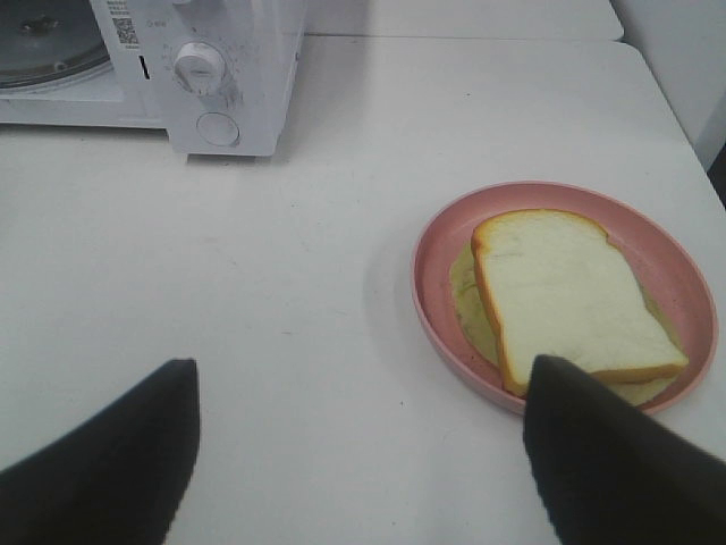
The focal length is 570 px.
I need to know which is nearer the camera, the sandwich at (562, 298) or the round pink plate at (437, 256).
The sandwich.
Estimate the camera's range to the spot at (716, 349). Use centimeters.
40.7 cm.
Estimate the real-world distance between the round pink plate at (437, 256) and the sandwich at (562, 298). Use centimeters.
10.6 cm.
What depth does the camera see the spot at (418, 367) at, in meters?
0.396 m.
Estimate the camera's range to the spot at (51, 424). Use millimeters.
369 mm.
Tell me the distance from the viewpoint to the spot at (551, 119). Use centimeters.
58.4 cm.
